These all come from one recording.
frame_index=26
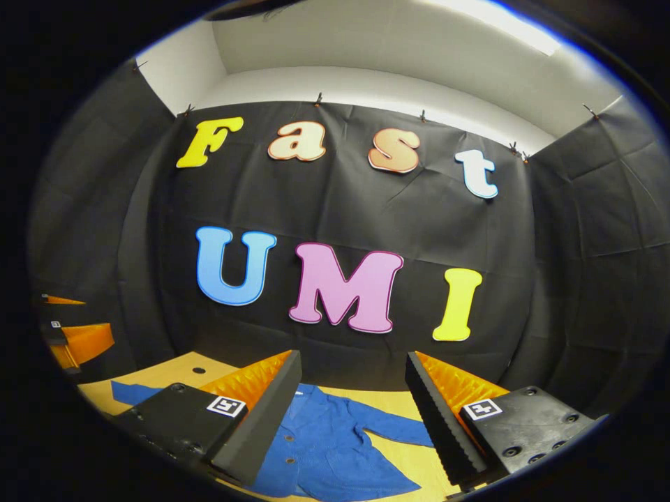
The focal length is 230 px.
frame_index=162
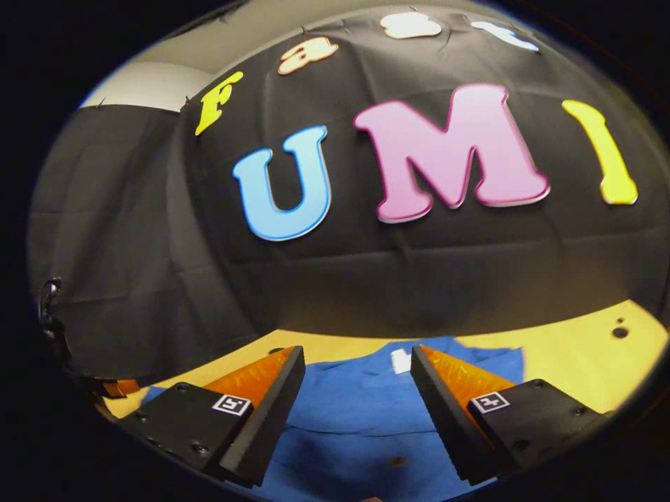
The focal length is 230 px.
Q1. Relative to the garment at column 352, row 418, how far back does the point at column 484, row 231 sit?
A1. ~11.1 cm

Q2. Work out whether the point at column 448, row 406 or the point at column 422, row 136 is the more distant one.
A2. the point at column 422, row 136

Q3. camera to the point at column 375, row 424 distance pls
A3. ~20.5 cm

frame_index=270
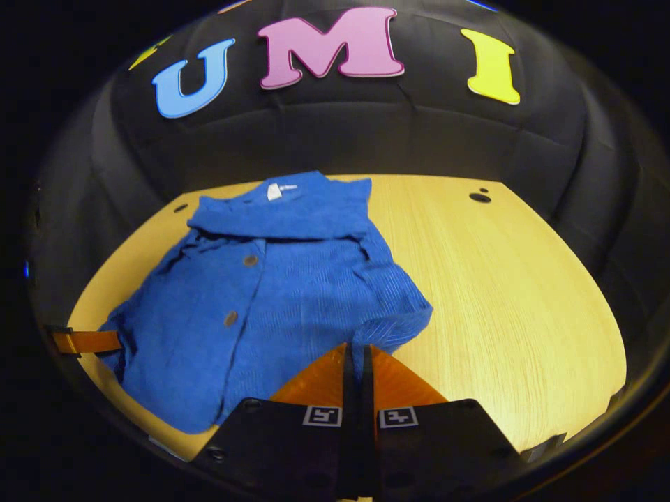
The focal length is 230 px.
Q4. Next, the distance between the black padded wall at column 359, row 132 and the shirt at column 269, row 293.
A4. ~46.8 cm

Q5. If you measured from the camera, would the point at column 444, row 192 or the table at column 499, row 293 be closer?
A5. the table at column 499, row 293

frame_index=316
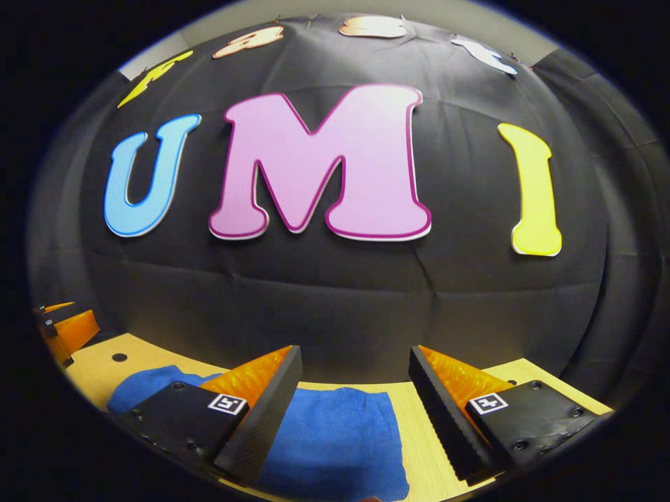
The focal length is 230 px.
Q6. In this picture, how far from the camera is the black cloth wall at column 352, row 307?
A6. ~31.2 cm

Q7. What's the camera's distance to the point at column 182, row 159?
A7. ~30.9 cm

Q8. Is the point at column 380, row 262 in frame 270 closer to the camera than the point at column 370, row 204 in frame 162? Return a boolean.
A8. true

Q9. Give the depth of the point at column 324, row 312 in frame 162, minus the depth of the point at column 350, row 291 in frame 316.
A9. 25.6 cm

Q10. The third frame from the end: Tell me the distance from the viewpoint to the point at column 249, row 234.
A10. ~60.4 cm

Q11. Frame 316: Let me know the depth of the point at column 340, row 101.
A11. ~27.6 cm

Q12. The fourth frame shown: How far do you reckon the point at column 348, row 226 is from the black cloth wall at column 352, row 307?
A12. ~13.1 cm

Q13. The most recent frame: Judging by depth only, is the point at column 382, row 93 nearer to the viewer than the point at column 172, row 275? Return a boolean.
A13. true

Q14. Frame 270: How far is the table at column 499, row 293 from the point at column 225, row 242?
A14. ~40.8 cm

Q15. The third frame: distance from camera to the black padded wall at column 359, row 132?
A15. ~47.7 cm

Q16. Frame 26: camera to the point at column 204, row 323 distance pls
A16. ~70.4 cm

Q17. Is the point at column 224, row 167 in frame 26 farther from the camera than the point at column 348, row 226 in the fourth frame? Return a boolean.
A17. true

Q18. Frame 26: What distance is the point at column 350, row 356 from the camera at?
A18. ~68.1 cm

